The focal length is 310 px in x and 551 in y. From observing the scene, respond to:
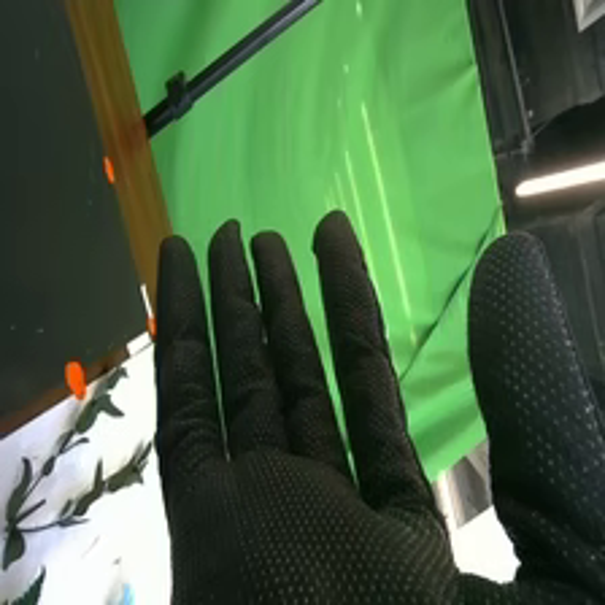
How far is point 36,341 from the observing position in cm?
22.0

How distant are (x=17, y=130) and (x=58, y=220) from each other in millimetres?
45

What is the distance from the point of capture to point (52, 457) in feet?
0.70

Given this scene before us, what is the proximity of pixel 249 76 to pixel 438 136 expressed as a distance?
0.78 meters

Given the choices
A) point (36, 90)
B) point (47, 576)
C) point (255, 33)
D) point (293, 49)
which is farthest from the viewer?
point (293, 49)

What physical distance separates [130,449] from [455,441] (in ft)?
4.43

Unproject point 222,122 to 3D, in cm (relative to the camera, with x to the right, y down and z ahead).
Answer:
(-33.9, -41.1, 125.2)

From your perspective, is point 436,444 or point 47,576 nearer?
point 47,576

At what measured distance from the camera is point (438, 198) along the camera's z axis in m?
1.27

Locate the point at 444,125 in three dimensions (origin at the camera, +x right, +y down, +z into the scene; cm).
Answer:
(56.7, -40.2, 123.9)

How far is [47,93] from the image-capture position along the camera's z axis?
285 mm

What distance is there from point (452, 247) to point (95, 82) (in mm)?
1268

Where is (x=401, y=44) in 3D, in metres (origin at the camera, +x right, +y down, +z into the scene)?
(0.383, -0.576, 1.214)

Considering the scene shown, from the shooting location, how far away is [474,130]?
123.7 cm

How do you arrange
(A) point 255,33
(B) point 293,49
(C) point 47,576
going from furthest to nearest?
(B) point 293,49 > (A) point 255,33 > (C) point 47,576

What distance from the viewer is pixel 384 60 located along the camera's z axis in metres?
1.22

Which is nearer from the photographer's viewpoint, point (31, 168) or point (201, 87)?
point (31, 168)

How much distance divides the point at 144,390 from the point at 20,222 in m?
0.14

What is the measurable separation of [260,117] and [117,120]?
891mm

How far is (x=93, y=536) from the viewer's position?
23.0 centimetres

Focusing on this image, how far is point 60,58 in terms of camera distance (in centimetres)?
31.7

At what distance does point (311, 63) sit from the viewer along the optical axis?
4.008ft
